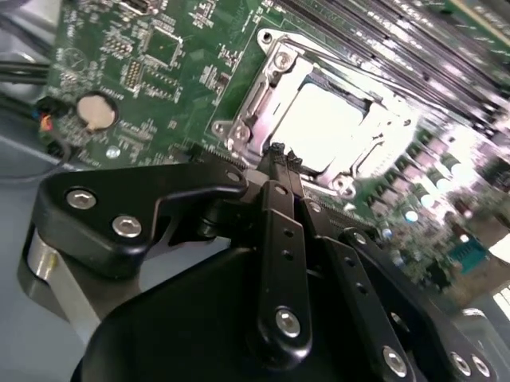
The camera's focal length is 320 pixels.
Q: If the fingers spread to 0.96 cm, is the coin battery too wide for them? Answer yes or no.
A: Yes.
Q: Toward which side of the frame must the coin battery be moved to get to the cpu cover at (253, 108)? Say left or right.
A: Right.
